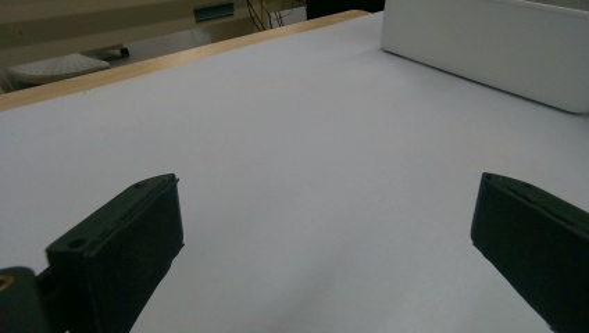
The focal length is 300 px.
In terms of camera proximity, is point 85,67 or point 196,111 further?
point 85,67

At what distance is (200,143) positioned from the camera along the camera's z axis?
259 mm

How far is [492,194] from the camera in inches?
3.18

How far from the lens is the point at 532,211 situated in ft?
0.230

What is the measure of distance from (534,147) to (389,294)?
21.4cm

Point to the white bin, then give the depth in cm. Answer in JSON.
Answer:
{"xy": [486, 47], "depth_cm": 33.5}

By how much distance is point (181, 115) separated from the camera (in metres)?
0.294

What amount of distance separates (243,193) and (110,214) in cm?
14.7

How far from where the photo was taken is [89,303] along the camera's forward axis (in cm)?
5.8

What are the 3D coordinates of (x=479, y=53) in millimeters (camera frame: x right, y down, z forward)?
(214, -129, 343)

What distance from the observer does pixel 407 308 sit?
15.4 centimetres

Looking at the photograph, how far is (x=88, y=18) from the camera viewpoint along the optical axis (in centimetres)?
113.5

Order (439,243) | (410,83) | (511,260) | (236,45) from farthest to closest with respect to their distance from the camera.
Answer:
(236,45) → (410,83) → (439,243) → (511,260)

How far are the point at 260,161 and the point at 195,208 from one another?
65 millimetres

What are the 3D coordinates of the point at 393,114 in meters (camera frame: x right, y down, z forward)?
(0.102, -0.052, 0.305)

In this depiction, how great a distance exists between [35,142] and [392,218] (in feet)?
0.979

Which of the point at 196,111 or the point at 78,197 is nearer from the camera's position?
the point at 78,197

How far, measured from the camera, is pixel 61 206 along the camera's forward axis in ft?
0.663
